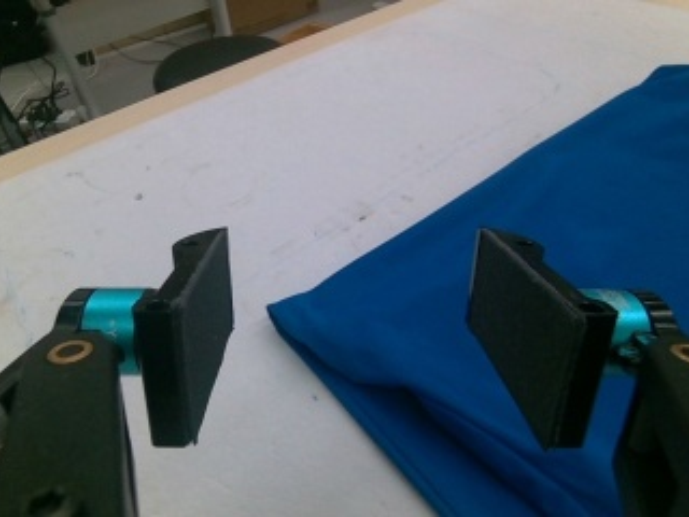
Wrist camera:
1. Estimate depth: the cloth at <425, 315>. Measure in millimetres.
224mm
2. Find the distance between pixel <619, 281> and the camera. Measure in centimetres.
23.8cm
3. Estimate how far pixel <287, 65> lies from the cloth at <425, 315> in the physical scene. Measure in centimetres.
30.9cm
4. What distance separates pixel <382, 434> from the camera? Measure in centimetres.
18.5cm
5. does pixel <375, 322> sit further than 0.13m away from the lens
yes
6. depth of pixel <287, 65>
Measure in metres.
0.434m
